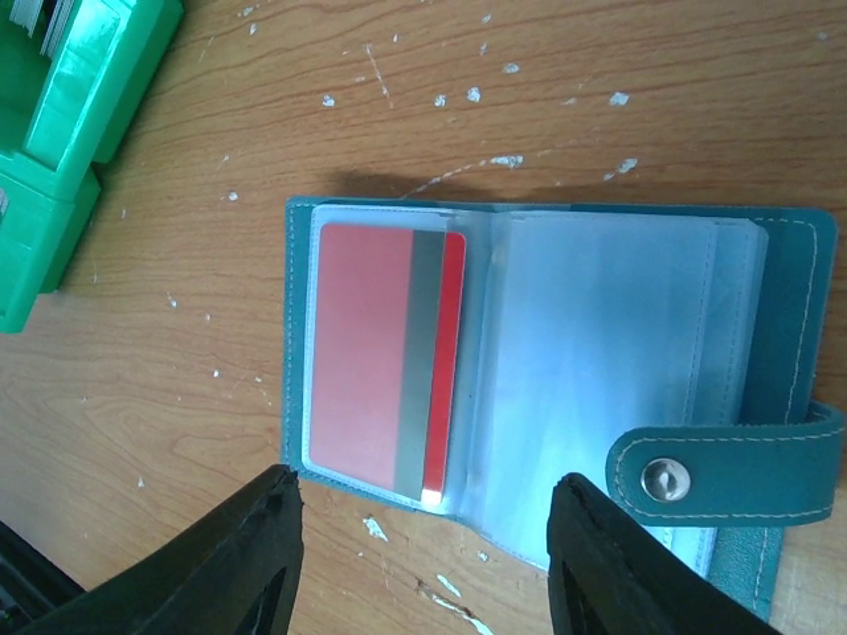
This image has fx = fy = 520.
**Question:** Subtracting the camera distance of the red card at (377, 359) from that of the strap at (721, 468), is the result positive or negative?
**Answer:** Negative

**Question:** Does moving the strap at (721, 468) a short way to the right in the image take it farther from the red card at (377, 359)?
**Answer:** Yes

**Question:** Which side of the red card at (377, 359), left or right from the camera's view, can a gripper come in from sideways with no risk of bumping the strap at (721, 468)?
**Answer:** Left

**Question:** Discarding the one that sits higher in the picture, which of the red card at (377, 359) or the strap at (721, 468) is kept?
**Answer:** The strap

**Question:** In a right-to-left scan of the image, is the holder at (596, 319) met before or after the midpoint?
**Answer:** Before

